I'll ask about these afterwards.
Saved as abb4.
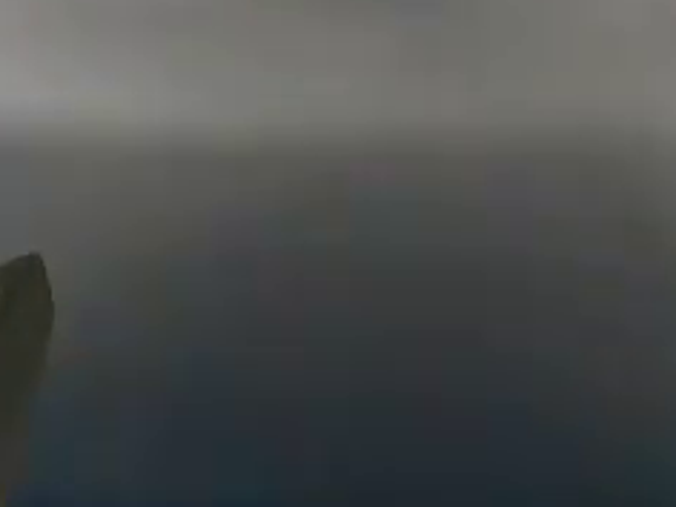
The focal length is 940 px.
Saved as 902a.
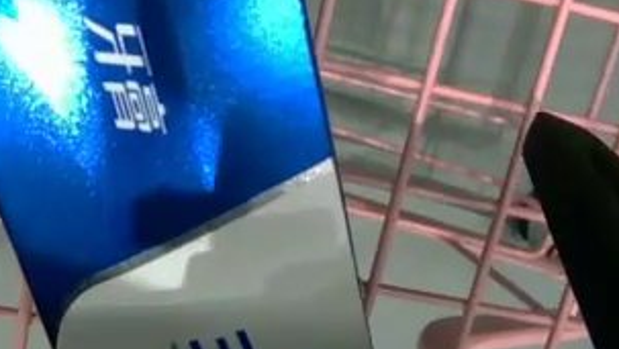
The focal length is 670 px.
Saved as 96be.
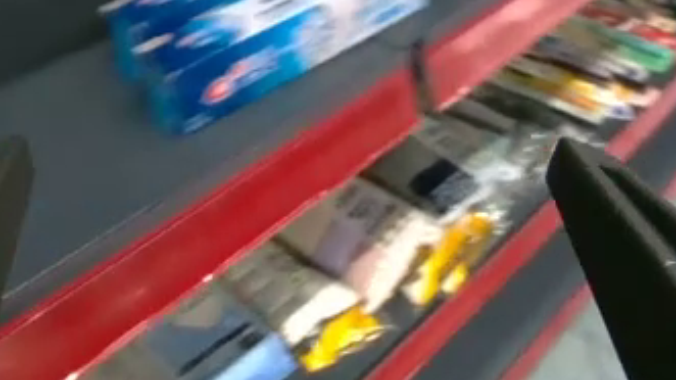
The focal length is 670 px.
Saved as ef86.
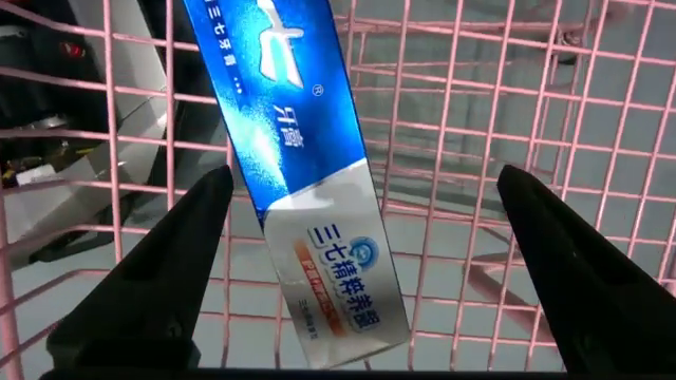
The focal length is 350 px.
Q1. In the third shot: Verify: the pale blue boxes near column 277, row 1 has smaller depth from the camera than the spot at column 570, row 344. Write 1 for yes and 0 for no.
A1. 1

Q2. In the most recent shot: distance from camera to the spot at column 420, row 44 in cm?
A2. About 74.3 centimetres

